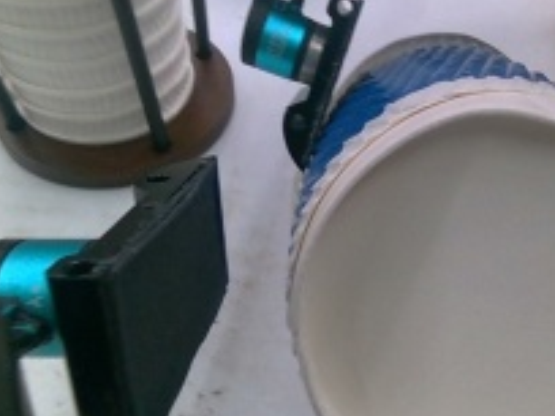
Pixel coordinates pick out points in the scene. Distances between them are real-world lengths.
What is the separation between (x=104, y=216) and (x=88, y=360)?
195mm

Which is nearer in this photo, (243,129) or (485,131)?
(485,131)

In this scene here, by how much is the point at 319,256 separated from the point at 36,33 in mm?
195

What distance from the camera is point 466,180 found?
69 mm

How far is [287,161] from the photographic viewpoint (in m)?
0.28

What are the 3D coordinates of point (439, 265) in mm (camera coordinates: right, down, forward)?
(20, 7, 72)

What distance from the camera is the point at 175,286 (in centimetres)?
9.3

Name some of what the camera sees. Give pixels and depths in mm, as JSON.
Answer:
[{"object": "cup", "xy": [504, 311], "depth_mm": 84}]

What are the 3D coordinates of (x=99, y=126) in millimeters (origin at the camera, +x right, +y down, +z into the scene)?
(-73, -35, 266)

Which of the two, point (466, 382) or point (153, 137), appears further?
point (153, 137)

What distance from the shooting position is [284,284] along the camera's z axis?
0.24 m

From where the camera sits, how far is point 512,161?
6.7 cm

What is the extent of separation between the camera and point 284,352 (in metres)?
0.23

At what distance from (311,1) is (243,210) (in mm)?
161

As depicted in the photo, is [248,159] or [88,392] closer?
[88,392]

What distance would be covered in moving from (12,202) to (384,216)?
235mm

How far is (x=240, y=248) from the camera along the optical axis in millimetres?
253

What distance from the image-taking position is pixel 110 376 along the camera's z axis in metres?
0.08
